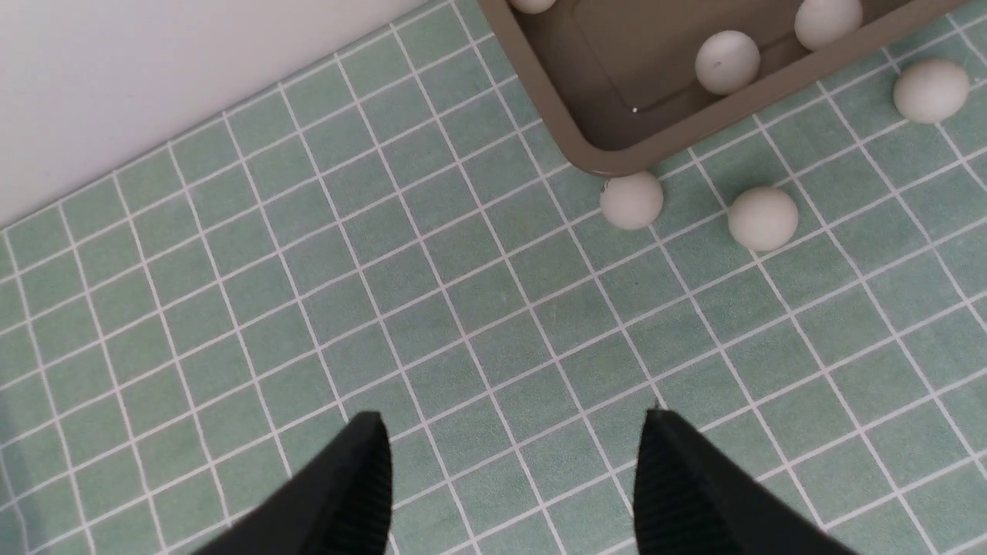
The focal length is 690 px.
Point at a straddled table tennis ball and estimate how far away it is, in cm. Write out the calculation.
Pixel: (762, 214)
Edge pixels: (763, 186), (763, 250)
Size in the image = 250 - 186 = 64 px
Actual size ~ 3.9 cm
Depth = focal length * actual size / size in the image = 690 * 3.9 / 64 = 42.0 cm
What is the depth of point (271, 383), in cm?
47.9
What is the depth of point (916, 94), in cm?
42.8
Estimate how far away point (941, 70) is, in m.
0.422
